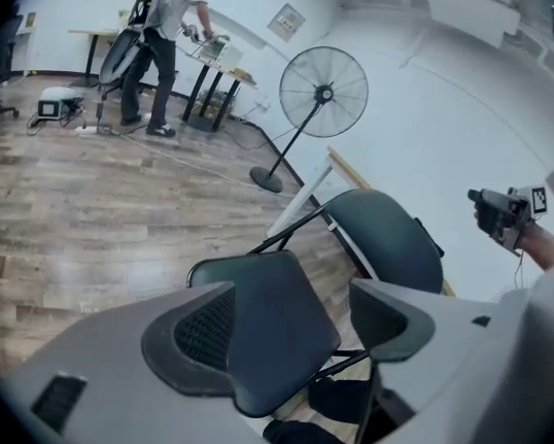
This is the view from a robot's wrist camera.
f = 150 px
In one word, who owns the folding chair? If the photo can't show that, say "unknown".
Unknown
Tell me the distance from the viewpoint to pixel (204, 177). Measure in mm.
1196
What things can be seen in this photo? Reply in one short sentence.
There is a black folding chair, a standing fan, some tables, a person at the back and a hand holding a device.
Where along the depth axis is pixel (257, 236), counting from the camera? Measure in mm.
1128
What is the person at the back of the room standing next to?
The person is standing next to a table with equipment on it.
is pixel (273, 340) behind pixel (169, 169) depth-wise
no
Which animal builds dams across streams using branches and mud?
The beaver
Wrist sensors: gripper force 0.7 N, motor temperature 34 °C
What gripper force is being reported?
0.7 N
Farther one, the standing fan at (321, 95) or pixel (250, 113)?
pixel (250, 113)
